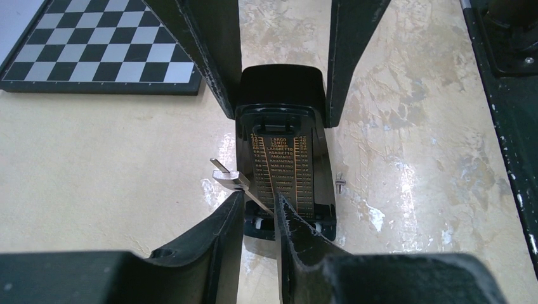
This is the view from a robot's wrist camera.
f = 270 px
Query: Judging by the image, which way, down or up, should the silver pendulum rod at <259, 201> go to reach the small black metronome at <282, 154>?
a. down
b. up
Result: b
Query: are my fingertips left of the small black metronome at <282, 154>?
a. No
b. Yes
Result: b
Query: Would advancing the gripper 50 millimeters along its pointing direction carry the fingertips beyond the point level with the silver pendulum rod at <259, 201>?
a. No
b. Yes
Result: b
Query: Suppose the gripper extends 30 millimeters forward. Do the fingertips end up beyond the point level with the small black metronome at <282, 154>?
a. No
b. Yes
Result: b
